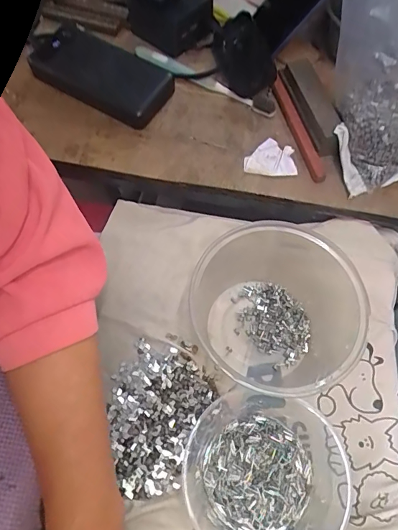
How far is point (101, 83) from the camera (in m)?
0.44
